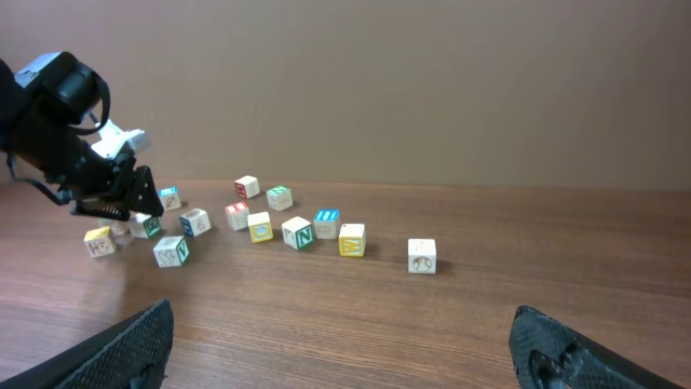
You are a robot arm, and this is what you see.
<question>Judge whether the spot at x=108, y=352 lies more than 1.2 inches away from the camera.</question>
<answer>Yes.</answer>
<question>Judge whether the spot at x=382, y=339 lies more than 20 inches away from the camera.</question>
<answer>No.</answer>
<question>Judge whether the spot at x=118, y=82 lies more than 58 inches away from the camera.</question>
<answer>No.</answer>
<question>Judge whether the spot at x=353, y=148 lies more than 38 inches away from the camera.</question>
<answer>No.</answer>
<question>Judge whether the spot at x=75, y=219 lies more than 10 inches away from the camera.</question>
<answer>Yes.</answer>
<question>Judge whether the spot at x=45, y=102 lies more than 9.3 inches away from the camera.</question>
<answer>Yes.</answer>
